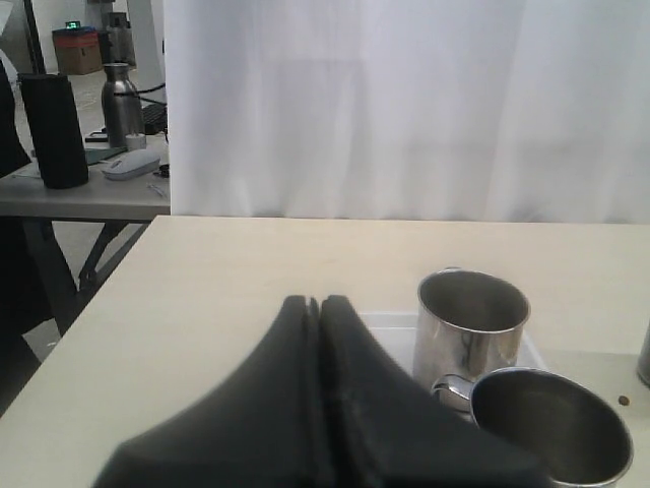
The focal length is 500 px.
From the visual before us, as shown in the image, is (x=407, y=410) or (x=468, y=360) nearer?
(x=407, y=410)

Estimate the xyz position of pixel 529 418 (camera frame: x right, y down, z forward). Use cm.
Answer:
(11.8, 11.3, 28.8)

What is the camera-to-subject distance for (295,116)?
0.640 m

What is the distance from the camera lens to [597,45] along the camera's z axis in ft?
1.975

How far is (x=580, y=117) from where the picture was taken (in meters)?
0.642

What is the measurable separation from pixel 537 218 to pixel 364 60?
0.334 meters

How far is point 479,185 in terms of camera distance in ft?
2.250

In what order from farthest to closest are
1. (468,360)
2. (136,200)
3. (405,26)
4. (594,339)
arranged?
1. (136,200)
2. (405,26)
3. (594,339)
4. (468,360)

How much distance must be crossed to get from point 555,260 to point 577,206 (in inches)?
5.10

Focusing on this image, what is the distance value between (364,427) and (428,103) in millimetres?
607

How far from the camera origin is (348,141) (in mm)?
655

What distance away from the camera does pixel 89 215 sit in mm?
786

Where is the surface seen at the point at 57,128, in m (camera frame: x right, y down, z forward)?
(-0.419, -0.146, 0.796)

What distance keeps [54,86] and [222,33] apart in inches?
13.70

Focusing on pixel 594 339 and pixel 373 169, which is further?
pixel 373 169

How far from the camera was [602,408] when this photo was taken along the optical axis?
0.871 feet

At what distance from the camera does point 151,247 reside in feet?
2.073

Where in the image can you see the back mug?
(470, 325)
